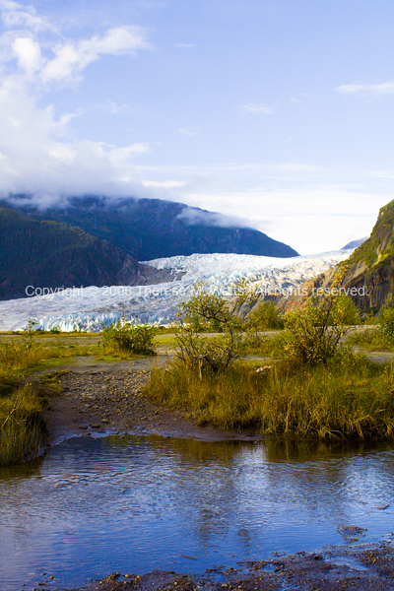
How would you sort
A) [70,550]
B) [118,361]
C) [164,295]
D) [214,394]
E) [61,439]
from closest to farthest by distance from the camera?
[70,550] < [61,439] < [214,394] < [118,361] < [164,295]

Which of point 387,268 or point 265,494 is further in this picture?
point 387,268

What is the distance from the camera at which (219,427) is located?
10.3 meters

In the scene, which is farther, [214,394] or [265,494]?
[214,394]

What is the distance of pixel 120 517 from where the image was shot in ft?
19.4

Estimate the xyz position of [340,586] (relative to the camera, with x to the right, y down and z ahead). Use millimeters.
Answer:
(1193, 2422, 4129)

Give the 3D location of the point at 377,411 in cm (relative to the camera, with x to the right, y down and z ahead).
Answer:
(359, 230, 987)

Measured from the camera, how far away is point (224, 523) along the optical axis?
18.7ft

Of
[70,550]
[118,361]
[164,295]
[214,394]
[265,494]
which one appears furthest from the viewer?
[164,295]

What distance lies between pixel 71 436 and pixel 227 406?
10.6ft

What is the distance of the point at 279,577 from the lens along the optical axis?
4.33m

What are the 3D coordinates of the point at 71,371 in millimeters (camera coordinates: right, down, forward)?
(-3609, 2193, 14258)

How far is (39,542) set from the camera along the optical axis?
5.23 meters

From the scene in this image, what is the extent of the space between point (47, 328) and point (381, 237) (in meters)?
37.4

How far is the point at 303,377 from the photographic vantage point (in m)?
11.6

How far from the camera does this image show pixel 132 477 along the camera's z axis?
23.9 ft

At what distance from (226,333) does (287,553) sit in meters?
9.08

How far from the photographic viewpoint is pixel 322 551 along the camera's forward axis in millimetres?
4922

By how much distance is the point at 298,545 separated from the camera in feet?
16.7

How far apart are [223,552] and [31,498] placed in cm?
283

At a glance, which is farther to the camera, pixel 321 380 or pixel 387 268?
pixel 387 268

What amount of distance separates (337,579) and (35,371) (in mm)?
11206

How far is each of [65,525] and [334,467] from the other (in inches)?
165
